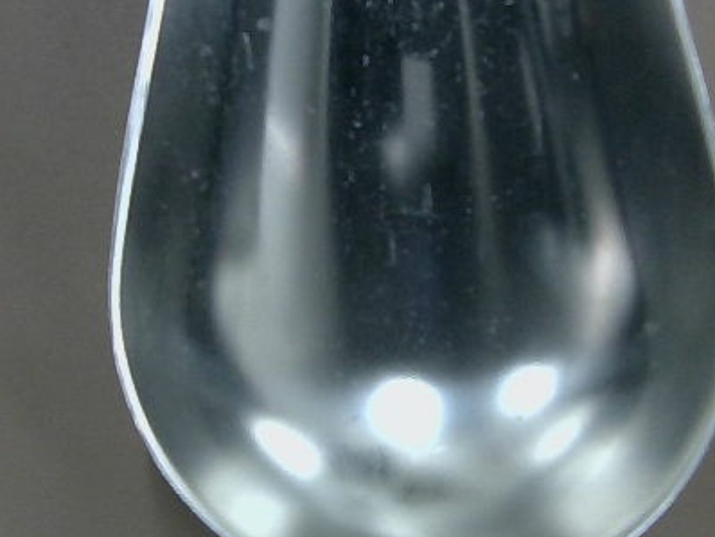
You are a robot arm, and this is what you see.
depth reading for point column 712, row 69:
170 millimetres
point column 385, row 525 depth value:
147 millimetres
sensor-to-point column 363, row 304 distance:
156 millimetres
